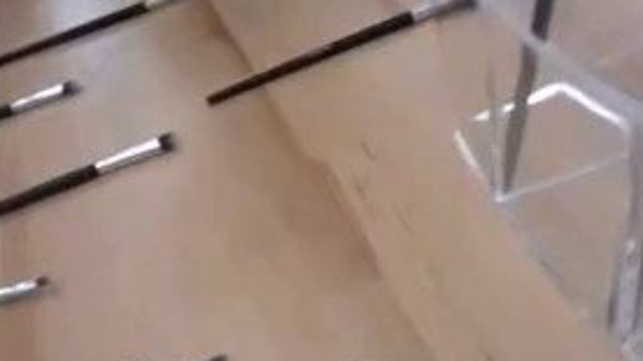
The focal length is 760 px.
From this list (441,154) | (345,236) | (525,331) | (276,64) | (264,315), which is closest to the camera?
(525,331)

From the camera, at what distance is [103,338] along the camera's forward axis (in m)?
0.263

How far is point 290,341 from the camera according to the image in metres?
0.247

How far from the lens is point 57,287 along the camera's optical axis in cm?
29.0

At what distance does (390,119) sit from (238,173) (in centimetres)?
6.6

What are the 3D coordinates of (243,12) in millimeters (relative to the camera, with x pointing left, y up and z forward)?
(45, 92, 432)

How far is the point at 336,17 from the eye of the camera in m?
0.405

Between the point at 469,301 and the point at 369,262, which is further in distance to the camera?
the point at 369,262

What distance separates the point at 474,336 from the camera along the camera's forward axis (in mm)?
236

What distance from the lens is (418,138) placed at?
12.40 inches

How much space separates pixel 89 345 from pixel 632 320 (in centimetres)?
17.5

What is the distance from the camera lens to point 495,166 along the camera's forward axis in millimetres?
292

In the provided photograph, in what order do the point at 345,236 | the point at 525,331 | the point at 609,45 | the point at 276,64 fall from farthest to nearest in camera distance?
the point at 276,64 → the point at 609,45 → the point at 345,236 → the point at 525,331

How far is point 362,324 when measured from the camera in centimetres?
24.7

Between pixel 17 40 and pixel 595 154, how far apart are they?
0.361 m

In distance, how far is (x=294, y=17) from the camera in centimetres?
41.5

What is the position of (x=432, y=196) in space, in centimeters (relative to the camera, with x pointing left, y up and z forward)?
(-3.9, -0.7, 28.7)

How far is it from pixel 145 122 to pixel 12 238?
89 millimetres

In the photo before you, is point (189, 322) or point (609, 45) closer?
point (189, 322)

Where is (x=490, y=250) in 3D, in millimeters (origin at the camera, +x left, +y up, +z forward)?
(-54, -24, 261)

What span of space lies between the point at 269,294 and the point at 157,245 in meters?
0.059

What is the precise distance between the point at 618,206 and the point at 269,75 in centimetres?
17.1

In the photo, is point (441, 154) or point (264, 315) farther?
point (441, 154)
